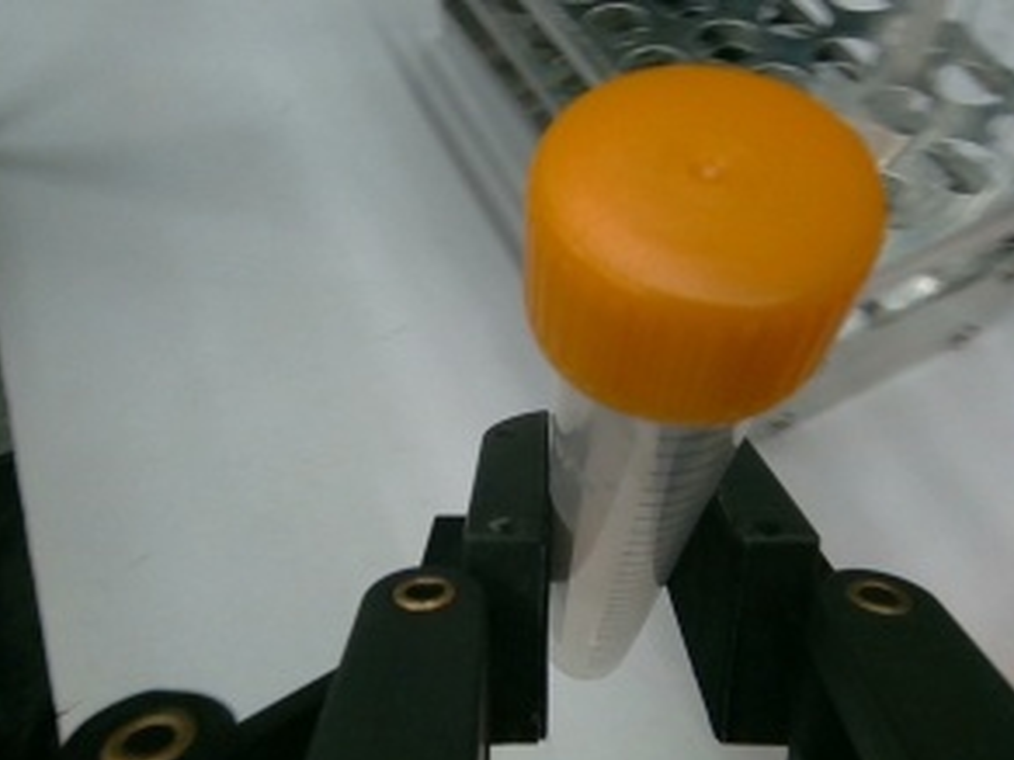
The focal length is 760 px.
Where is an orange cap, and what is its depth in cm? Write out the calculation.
Position in the image: (706, 196)
Endpoints: (694, 421), (714, 68)
Size in the image = √((714 - 694)² + (421 - 68)²) = 354 px
Physical size ≈ 2.0 cm
Distance = focal length · physical size / size in the image = 760 · 2.0 / 354 = 4.3 cm
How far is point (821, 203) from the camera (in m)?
0.040
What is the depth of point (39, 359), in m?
0.268
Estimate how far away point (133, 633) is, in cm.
22.1
